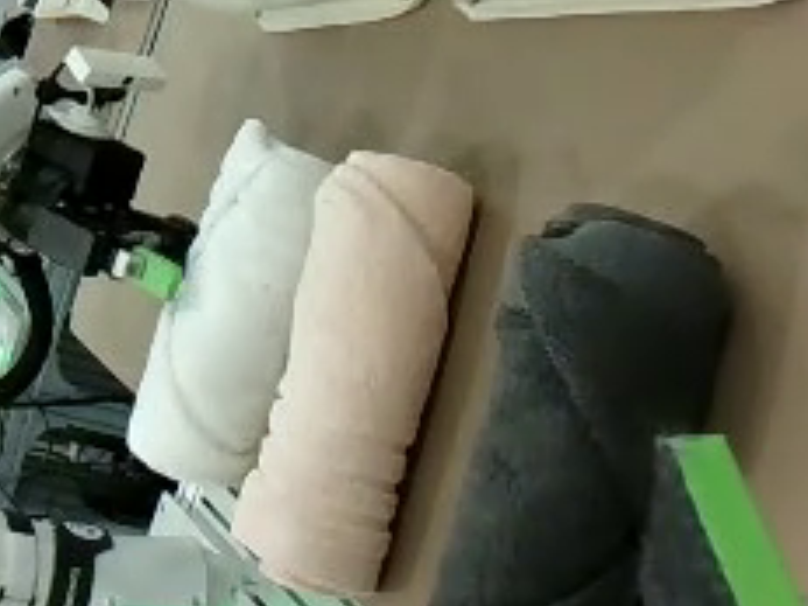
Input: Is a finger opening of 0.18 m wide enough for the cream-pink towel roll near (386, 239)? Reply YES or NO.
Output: YES
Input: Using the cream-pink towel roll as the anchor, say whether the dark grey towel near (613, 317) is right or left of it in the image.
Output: Right
